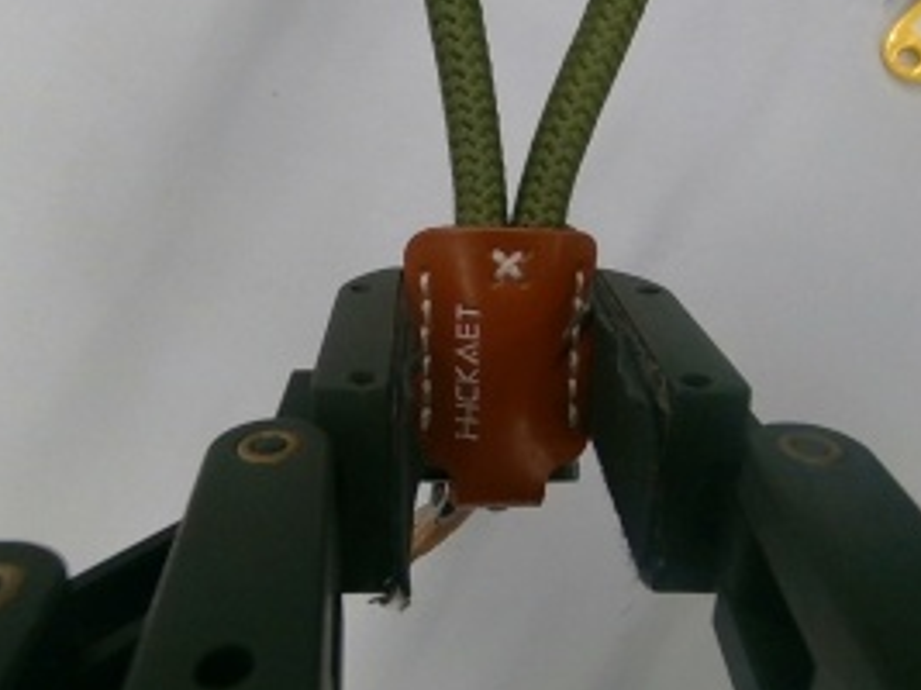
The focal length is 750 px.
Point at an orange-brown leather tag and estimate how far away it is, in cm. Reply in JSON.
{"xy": [498, 281], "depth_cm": 10.1}
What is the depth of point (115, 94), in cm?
24.2
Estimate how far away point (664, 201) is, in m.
0.24
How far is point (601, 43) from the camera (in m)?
0.10
